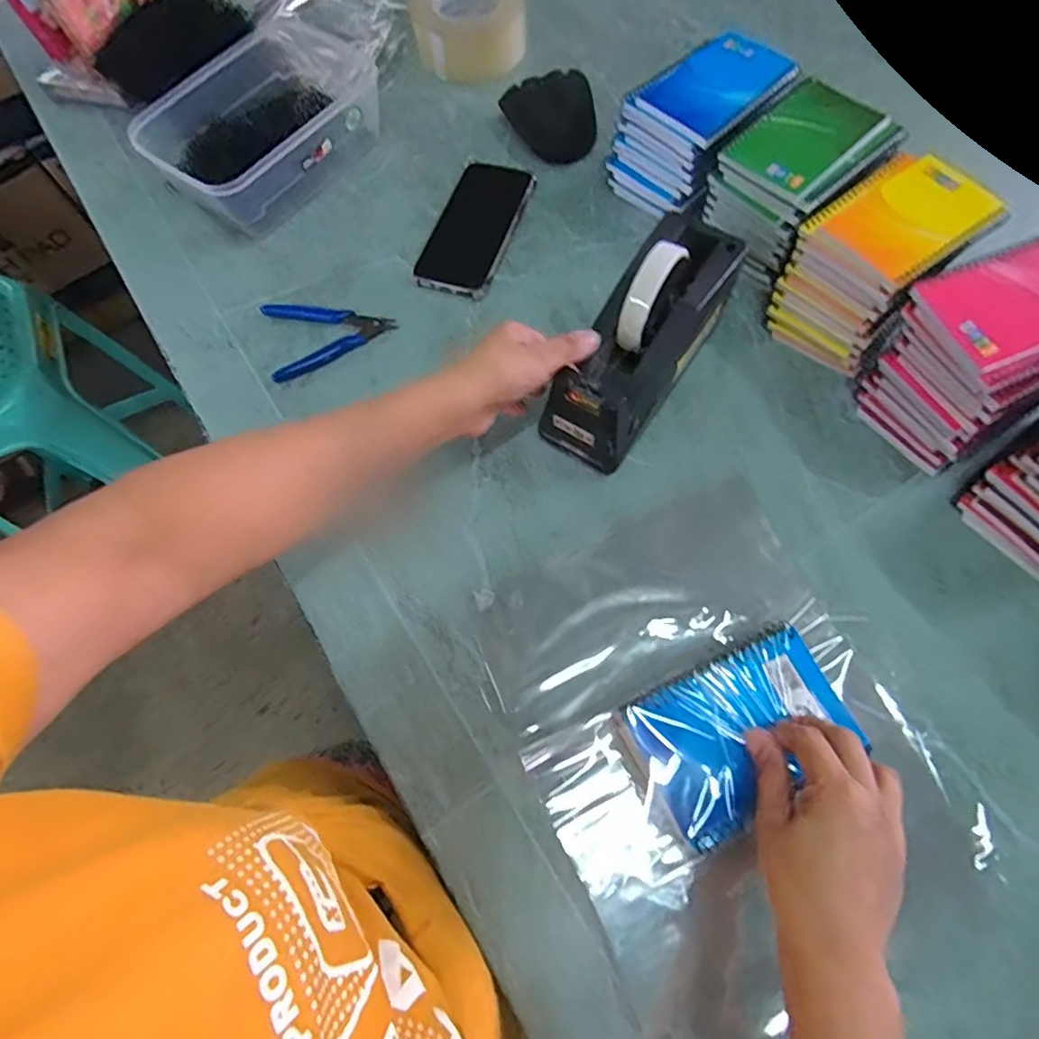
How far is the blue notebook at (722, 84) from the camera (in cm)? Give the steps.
Opposite edges: (627, 103), (797, 67)
Real size across the view ~ 16.1 cm
Size in the image = sqrt((797 - 627)**2 + (103 - 67)**2) = 174 px
Focal length ~ 580 px
Depth = focal length * real size / size in the image = 580 * 16.1 / 174 = 53.7 cm
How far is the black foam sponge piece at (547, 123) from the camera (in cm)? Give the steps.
Opposite edges: (499, 108), (595, 108)
Real size across the view ~ 10.6 cm
Size in the image = 595 - 499 = 96 px
Depth = focal length * real size / size in the image = 580 * 10.6 / 96 = 64.0 cm
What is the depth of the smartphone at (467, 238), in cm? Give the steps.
Opposite edges: (503, 166), (443, 291)
Real size across the view ~ 14.1 cm
Size in the image = sqrt((503 - 443)**2 + (291 - 166)**2) = 139 px
Depth = focal length * real size / size in the image = 580 * 14.1 / 139 = 58.8 cm
